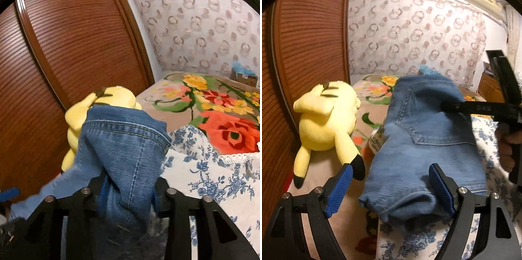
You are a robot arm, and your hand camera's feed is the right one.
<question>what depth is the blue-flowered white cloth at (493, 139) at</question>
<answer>239 millimetres</answer>
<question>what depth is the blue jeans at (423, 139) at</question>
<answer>162 millimetres</answer>
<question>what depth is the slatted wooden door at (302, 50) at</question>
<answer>369 millimetres</answer>
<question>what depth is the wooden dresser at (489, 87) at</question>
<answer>1439 millimetres</answer>
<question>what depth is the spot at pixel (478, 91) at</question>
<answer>1747 millimetres</answer>
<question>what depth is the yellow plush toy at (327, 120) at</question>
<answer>341 millimetres</answer>
